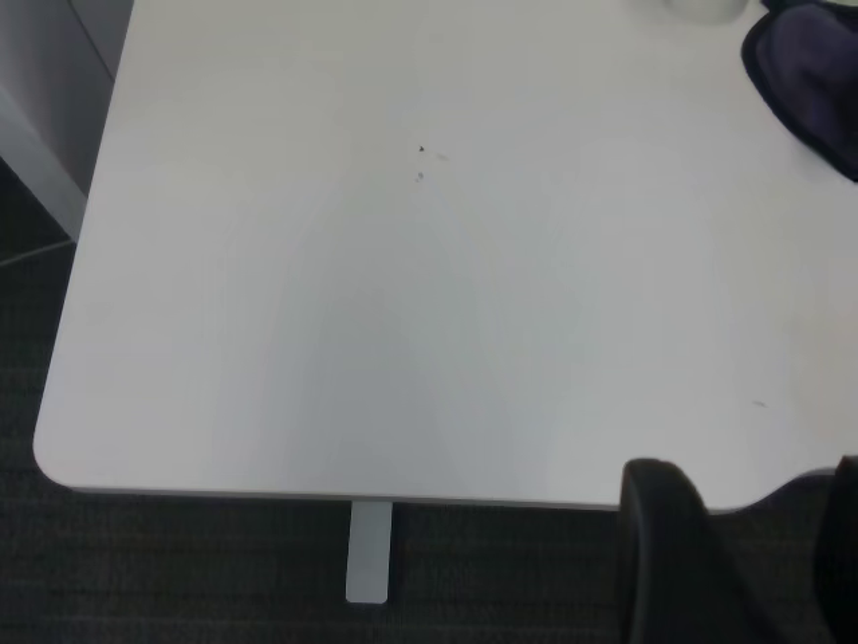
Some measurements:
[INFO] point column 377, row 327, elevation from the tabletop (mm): 0
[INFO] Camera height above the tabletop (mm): 469
